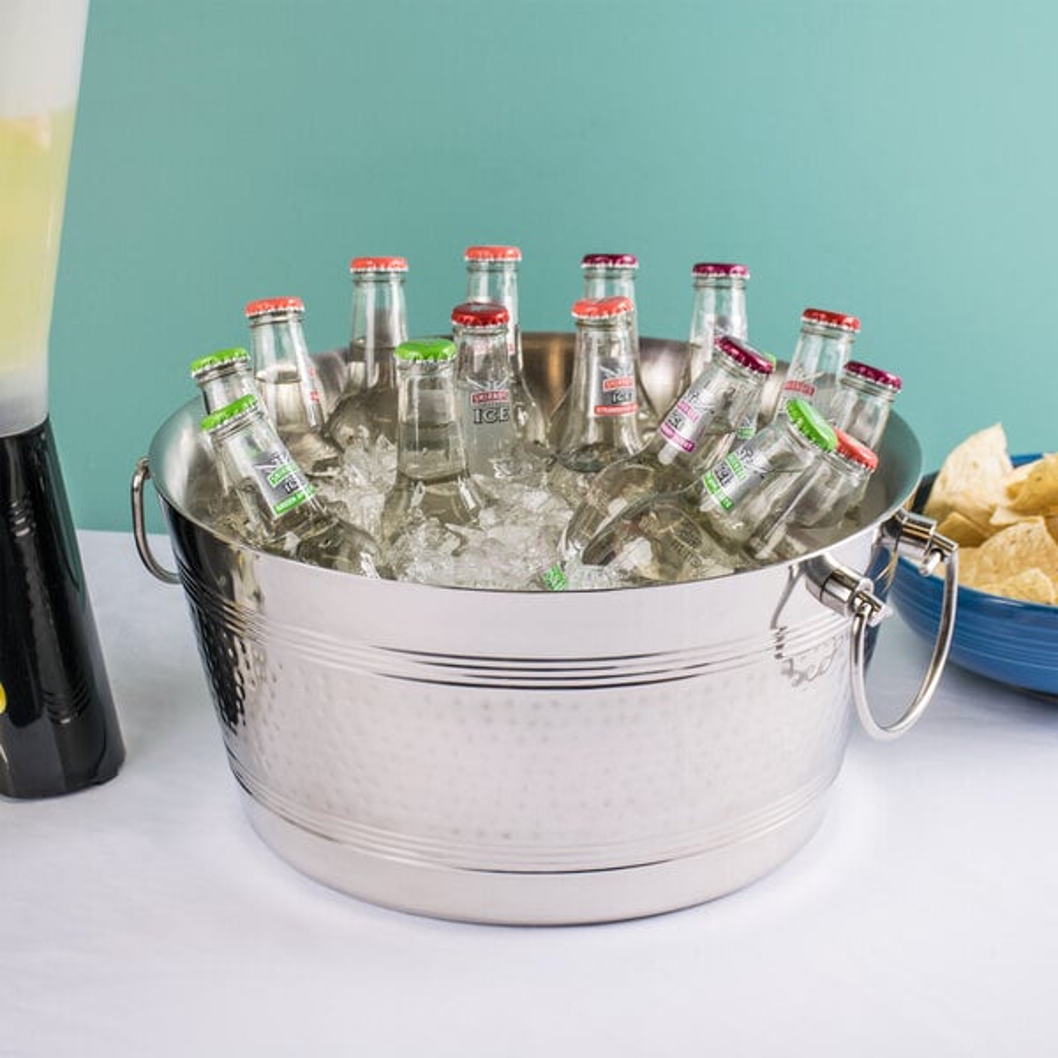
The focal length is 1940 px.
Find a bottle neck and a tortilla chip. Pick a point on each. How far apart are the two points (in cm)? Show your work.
Bottle neck: at (602, 397), depth: about 101.4 cm
Tortilla chip: at (972, 478), depth: about 114.4 cm
Gap in the image plane: about 22.7 cm
Depth gap = 114.4 - 101.4 = 13.0 cm
Distance = sqrt(gap in the image plane^2 + depth gap^2) = sqrt(22.7^2 + 13.0^2) = 26.2 cm
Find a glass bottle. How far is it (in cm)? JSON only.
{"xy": [711, 506], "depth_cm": 93.1}
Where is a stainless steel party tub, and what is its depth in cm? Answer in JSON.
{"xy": [542, 707], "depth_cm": 83.0}
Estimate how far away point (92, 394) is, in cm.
143.7
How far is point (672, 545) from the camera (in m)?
0.933
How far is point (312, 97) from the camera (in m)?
1.317
